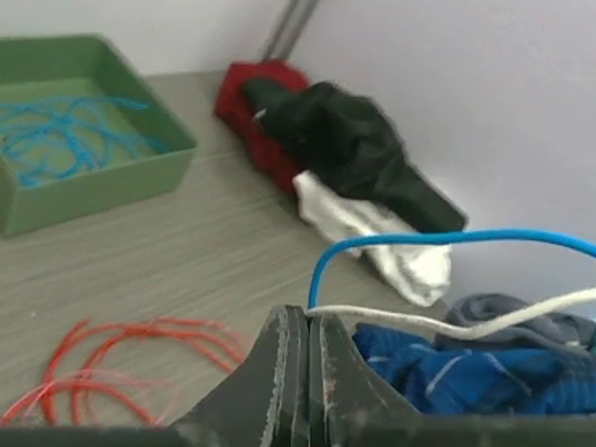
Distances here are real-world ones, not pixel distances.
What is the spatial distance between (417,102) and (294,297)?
30.2 cm

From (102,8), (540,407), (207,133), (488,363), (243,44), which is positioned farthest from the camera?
(243,44)

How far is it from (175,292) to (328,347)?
0.466m

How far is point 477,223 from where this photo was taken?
0.751 metres

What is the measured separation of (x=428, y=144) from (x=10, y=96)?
46.4cm

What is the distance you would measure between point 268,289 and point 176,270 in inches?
3.66

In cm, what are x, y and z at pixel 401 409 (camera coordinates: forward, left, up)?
(8.5, -1.4, -2.5)

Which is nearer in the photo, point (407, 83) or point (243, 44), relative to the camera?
point (407, 83)

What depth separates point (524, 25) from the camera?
0.669 metres

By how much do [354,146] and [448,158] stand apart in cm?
18.2

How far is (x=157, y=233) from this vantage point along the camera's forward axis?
60.4cm

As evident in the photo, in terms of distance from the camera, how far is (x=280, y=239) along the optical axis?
679 millimetres

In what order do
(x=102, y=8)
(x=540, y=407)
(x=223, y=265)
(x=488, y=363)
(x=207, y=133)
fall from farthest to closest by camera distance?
(x=207, y=133), (x=102, y=8), (x=223, y=265), (x=488, y=363), (x=540, y=407)

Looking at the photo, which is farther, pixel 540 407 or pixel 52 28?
pixel 52 28

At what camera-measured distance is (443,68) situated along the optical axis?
2.426 feet

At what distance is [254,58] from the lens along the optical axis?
35.03 inches

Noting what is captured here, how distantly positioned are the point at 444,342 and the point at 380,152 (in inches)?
7.72

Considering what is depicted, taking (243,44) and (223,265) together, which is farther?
(243,44)

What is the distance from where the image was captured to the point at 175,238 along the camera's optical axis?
60.9cm

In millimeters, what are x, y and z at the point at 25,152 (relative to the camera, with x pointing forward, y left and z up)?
(596, 252, 65)

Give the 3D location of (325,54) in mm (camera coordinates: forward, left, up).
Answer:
(844, -37, 223)

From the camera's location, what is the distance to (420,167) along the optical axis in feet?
2.583

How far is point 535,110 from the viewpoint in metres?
0.679
